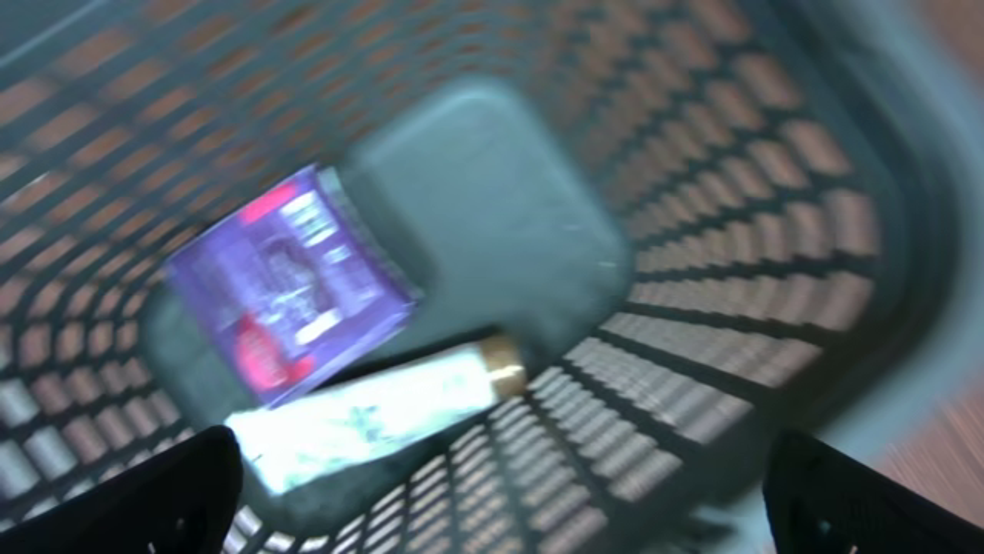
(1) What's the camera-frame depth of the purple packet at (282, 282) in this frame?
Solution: Approximately 34.1 centimetres.
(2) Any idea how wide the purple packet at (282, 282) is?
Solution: Approximately 12.4 centimetres.
